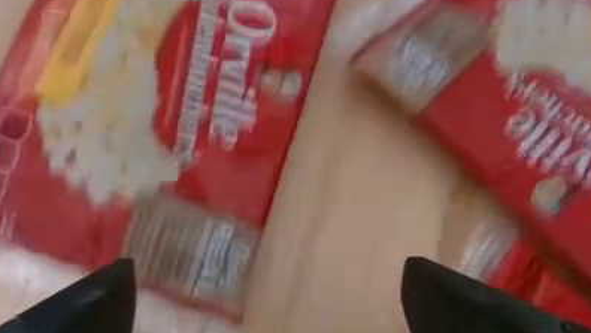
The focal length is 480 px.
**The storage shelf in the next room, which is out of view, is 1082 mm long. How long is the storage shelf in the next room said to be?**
The storage shelf is said to be 1082 mm long.

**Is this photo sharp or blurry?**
Quite blurry

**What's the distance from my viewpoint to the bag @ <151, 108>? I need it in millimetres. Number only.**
155

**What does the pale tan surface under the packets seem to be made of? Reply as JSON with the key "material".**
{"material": "wood or cardboard"}

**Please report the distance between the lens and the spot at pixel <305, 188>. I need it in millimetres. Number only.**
169

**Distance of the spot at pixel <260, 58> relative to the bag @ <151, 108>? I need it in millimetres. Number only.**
41

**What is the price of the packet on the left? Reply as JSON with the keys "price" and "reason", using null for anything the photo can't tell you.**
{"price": null, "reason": "The photo doesn't show what the packet costs."}

